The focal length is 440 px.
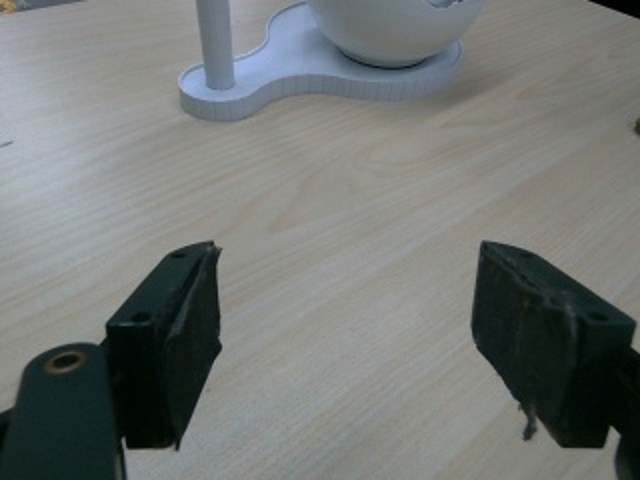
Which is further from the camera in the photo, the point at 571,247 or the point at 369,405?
the point at 571,247

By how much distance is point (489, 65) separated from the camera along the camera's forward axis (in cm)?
38.6

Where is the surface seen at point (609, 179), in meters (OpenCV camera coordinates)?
(0.190, -0.040, 0.287)

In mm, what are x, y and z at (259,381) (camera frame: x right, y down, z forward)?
(-25, 57, 175)

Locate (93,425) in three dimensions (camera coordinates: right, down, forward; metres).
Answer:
(-0.029, 0.023, 0.054)

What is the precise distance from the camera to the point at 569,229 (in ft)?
0.825

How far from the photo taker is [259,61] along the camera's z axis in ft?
1.078

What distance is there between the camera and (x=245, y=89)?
299 millimetres

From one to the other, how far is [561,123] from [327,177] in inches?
7.69

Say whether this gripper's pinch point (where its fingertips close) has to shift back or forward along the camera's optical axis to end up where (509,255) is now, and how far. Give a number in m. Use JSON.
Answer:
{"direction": "back", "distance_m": 0.021}

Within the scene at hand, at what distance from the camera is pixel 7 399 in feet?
0.529

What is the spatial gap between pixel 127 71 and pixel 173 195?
0.502ft

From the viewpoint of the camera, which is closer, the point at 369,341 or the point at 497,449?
the point at 497,449

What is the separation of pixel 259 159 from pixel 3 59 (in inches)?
9.19

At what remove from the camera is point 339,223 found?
23.9 centimetres

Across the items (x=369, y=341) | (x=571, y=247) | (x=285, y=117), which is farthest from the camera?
(x=285, y=117)

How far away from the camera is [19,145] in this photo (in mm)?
261

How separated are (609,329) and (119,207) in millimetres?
229

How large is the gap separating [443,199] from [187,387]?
0.213 meters

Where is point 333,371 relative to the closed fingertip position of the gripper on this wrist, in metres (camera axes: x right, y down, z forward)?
(-0.002, 0.047, 0.067)

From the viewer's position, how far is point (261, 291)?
0.204m

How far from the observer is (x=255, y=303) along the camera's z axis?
0.200 metres

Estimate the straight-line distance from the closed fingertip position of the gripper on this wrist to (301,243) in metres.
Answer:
0.115

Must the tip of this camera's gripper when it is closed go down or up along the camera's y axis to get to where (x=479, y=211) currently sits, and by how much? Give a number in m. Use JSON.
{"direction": "up", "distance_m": 0.024}

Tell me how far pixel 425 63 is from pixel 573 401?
0.325 m

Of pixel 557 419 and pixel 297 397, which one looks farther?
pixel 297 397

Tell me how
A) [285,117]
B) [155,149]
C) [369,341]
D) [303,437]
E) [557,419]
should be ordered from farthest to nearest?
[285,117] → [155,149] → [369,341] → [303,437] → [557,419]
